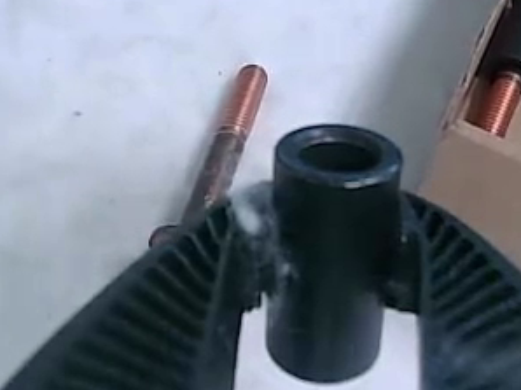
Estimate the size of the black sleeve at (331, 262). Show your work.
True span ≈ 4.2 cm
Edge pixels: (321, 382), (344, 124)
Span in pixels = √((344 − 321)² + (382 − 124)²) = 259 px
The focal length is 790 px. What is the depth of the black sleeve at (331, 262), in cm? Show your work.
Depth = focal length × true span ÷ span in pixels = 790 × 4.2 ÷ 259 = 12.8 cm
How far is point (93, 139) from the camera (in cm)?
22.3
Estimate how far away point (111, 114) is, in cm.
22.9
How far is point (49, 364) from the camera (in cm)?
9.1
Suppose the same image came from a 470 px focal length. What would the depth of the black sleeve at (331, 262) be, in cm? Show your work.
Depth = focal length × true span ÷ span in pixels = 470 × 4.2 ÷ 259 = 7.6 cm
